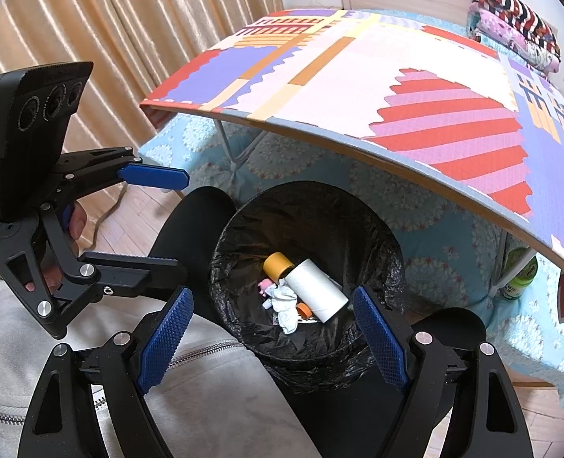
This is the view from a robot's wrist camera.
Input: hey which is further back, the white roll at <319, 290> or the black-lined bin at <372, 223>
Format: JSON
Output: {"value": "white roll"}
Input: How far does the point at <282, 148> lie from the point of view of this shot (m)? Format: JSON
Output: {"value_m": 0.580}
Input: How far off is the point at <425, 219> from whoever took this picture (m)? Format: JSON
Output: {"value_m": 0.412}
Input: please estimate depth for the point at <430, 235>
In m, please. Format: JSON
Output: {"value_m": 0.399}
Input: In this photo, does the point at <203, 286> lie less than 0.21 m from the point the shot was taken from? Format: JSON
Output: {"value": false}
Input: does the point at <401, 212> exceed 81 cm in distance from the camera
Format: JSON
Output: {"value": false}
